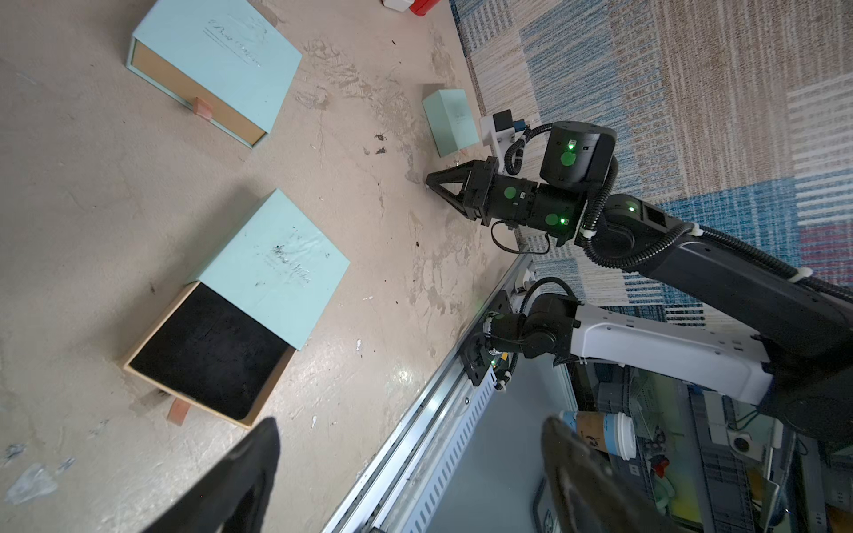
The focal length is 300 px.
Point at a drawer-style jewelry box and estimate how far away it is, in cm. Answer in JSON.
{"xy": [281, 263], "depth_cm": 23.3}
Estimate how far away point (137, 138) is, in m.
0.202
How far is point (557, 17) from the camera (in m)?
0.542
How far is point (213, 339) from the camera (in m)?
0.206
